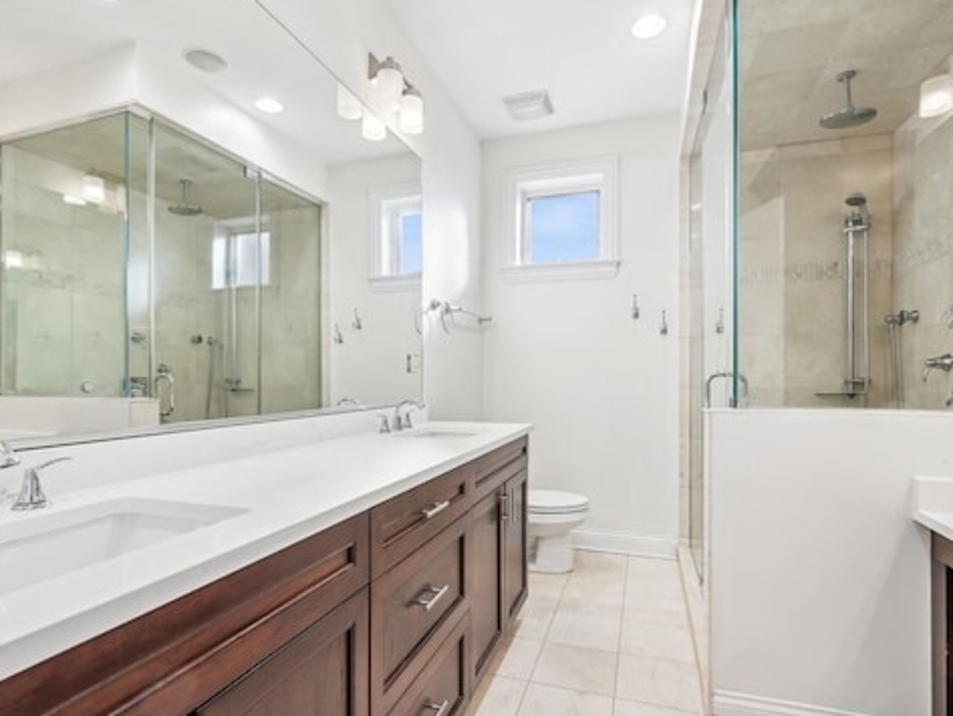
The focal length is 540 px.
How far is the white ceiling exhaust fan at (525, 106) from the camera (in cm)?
303.1
